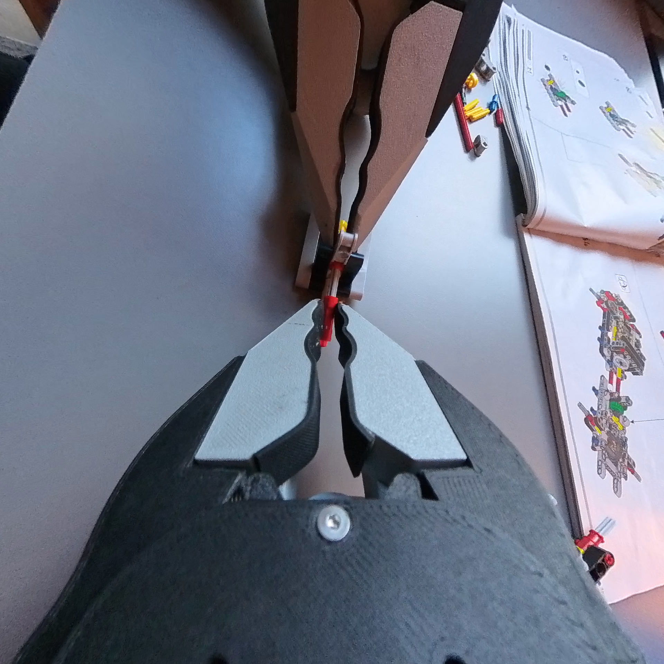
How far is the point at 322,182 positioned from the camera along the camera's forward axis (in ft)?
0.429

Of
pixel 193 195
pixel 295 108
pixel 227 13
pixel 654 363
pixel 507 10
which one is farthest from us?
pixel 507 10

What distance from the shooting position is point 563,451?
0.623 feet

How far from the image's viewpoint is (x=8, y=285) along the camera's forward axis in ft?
0.416

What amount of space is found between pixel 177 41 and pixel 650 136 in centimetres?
44.7

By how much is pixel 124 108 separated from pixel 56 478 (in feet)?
0.637

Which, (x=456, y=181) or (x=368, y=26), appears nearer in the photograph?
(x=368, y=26)

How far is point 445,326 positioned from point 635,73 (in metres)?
0.468

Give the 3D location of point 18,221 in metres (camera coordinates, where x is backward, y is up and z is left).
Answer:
(-0.133, 0.053, 0.150)

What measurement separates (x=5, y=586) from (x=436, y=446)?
0.556 ft

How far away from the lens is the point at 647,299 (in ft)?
0.817

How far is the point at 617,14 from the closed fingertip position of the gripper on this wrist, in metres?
0.598

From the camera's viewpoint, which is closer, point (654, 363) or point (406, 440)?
point (406, 440)

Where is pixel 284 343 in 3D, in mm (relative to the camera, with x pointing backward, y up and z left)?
(-102, -4, 17)

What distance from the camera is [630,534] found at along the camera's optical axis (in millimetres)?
189

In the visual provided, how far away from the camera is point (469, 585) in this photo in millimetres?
43

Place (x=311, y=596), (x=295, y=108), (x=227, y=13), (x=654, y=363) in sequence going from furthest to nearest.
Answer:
(x=654, y=363) → (x=227, y=13) → (x=295, y=108) → (x=311, y=596)

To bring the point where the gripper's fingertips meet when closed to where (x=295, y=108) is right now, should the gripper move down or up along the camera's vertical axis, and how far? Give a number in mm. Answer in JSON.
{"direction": "up", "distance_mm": 82}

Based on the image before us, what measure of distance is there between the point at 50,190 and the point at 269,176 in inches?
4.38

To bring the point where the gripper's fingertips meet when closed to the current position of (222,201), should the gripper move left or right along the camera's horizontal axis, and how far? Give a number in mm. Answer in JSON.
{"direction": "left", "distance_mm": 64}

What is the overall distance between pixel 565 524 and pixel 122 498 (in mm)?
250

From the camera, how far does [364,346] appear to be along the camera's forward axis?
10.2 centimetres

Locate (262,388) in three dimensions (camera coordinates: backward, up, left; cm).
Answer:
(-8.3, -1.7, 2.1)

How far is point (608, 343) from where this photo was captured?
8.78 inches

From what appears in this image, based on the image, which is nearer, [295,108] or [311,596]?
[311,596]

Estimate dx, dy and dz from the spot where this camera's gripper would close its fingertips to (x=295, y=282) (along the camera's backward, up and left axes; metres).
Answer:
(-0.010, 0.015, 0.021)

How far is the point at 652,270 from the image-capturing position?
0.261 meters
